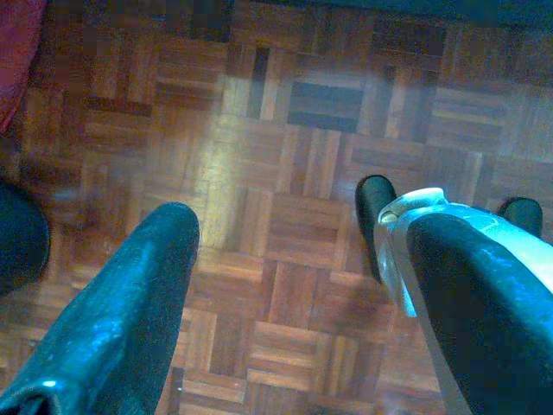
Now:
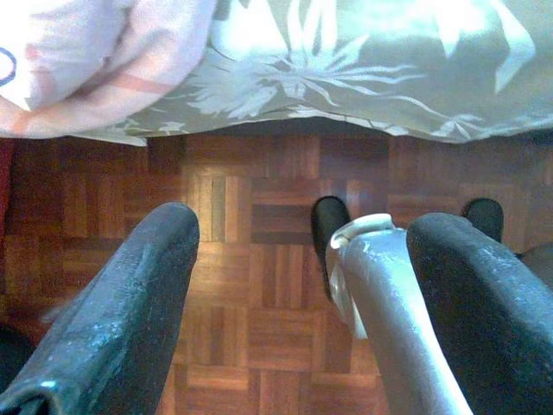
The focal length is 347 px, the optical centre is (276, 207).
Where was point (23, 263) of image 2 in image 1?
[43, 120]
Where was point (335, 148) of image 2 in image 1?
[387, 30]
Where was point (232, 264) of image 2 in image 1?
[264, 143]
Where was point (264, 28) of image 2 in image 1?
out of view
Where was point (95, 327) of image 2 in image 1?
on the gripper
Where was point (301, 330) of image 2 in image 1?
[325, 220]
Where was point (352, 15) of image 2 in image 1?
out of view
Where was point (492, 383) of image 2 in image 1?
on the gripper
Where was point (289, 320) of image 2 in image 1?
[315, 208]
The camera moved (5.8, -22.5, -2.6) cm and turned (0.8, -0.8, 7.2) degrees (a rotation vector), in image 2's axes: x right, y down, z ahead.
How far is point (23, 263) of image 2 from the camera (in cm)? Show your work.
Match in image 1: (43, 120)
Lens distortion: small
With the camera's turn undone = (43, 120) rotated by (-0.8, 0.8, -7.2) degrees = (42, 155)
Parallax in y = 155 - 263 = -108 px
Pixels from centre = 155 - 207 = -52 px
Depth = (focal length · move down - pixels from centre · move ahead) / parallax = (347 · (-22.5) - (-52) · (-2.6)) / (-108) = (-7807.5 - 135.2) / (-108) = -7942.7 / (-108) = 73.5 cm
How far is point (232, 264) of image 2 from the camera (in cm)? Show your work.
Match in image 1: (264, 143)
Lens distortion: small
With the camera's turn undone = (264, 143) rotated by (-0.8, 0.8, -7.2) degrees = (261, 150)
Parallax in y = 150 - 264 = -114 px
Pixels from centre = 150 - 207 = -57 px
Depth = (focal length · move down - pixels from centre · move ahead) / parallax = (347 · (-22.5) - (-57) · (-2.6)) / (-114) = (-7807.5 - 148.2) / (-114) = -7955.7 / (-114) = 69.8 cm
